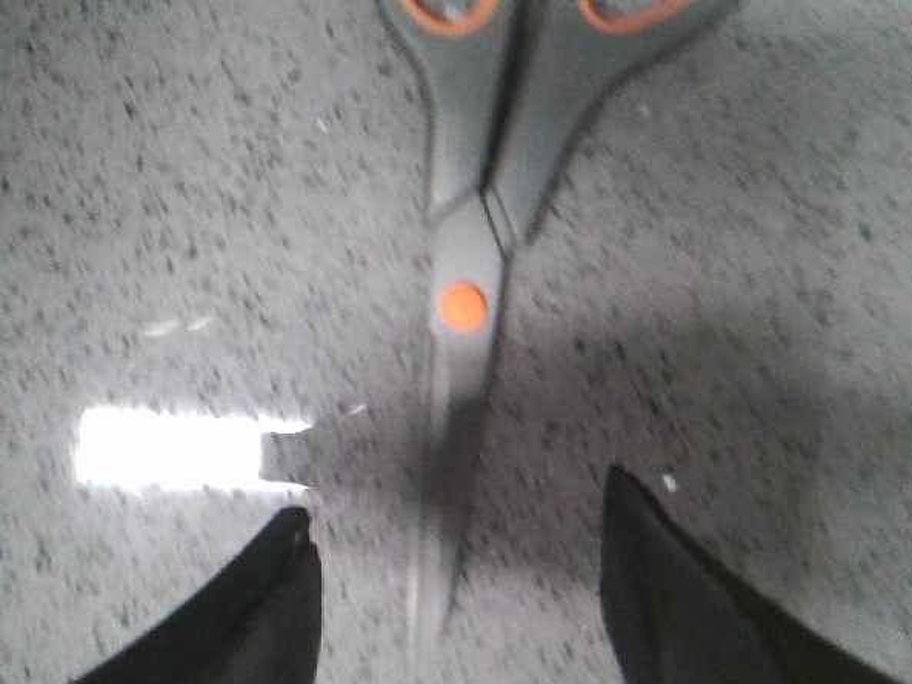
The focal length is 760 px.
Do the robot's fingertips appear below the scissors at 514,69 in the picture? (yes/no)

Yes

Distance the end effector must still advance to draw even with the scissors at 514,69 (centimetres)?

About 7.4 centimetres

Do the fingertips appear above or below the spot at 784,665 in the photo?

Above

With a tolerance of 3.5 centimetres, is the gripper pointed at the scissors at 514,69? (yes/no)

No

